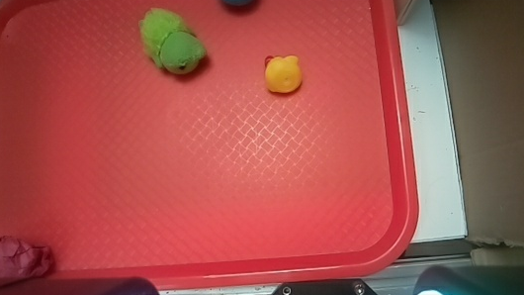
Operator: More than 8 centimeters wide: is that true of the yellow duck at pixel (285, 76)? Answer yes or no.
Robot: No.
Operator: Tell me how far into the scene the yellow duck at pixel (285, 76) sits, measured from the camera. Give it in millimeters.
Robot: Somewhere near 273 millimeters.
